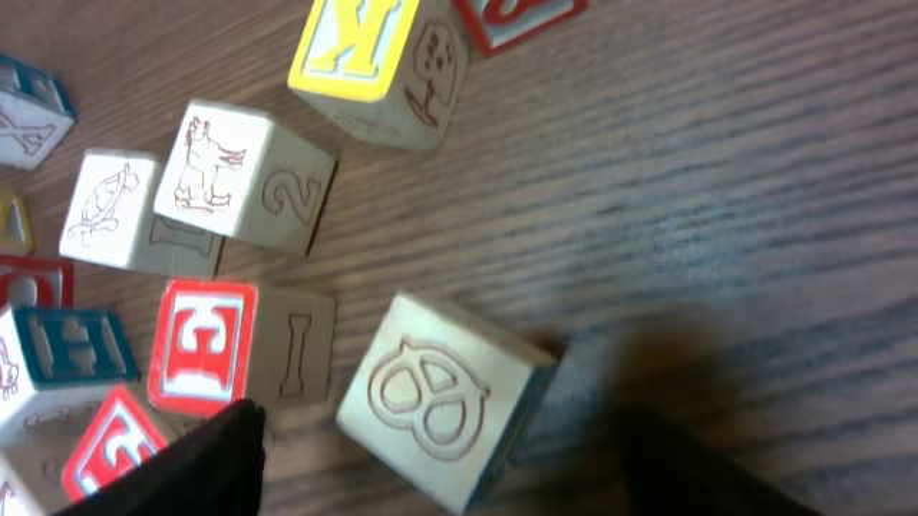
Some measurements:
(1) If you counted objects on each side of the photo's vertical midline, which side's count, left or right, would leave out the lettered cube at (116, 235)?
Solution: right
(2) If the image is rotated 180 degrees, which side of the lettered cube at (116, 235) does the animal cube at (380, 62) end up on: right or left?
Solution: left
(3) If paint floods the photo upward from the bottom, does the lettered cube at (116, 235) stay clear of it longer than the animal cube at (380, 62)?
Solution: no
